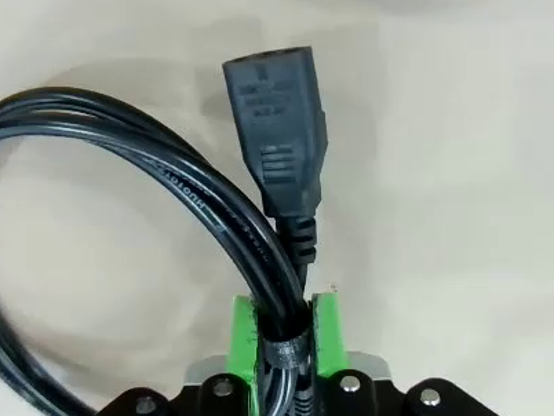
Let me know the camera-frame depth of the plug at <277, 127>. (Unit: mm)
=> Approx. 120 mm.
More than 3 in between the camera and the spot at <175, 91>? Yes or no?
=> Yes.
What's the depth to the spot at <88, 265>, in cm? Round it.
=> Approx. 18 cm.
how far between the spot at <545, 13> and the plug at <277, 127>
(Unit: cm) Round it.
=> Approx. 10 cm.
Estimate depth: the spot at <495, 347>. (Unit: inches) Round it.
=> Approx. 8 in.
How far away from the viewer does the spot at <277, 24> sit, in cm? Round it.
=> Approx. 14 cm.
